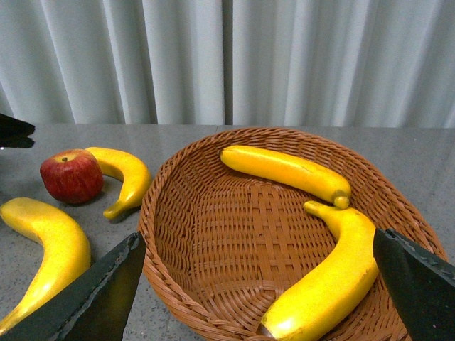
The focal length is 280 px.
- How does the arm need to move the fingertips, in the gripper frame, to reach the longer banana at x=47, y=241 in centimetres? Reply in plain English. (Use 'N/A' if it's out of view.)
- To get to the longer banana at x=47, y=241: 18.2 centimeters to the left, 12.1 centimeters down and 12.4 centimeters forward.
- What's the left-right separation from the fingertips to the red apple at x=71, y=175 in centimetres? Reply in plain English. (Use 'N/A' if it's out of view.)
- Roughly 20.3 centimeters to the left.
